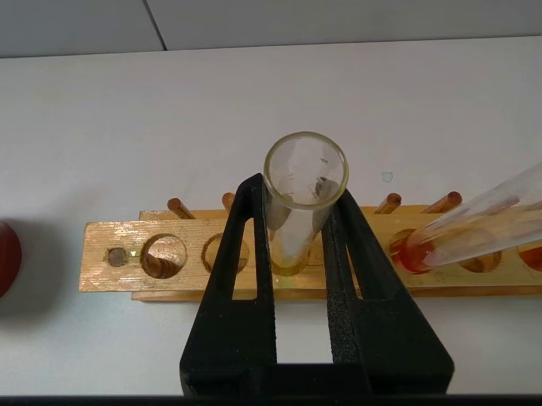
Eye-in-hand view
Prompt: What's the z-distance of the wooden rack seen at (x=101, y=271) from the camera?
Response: 17.5 cm

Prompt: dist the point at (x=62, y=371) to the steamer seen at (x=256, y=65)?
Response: not in the image

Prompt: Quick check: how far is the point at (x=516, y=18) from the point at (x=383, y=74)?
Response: 11.5 cm

